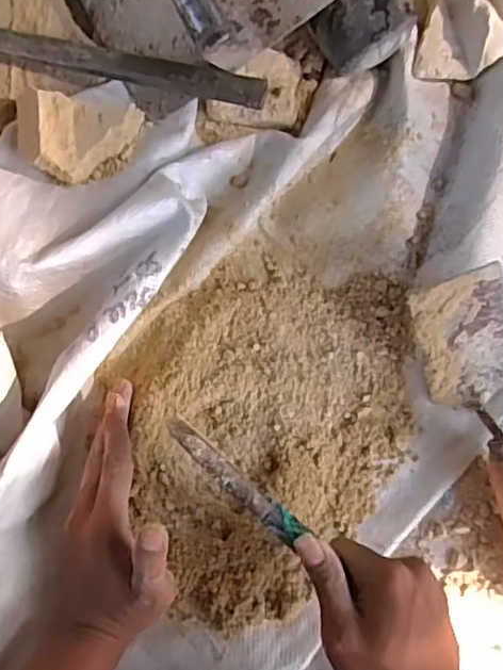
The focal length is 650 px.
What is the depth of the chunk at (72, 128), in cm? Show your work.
Edge pixels: (15, 121), (145, 121)
True size ≈ 8.8 cm
Size in pixels = 145 - 15 = 130 px
Depth = focal length · true size / size in pixels = 650 · 8.8 / 130 = 44.0 cm
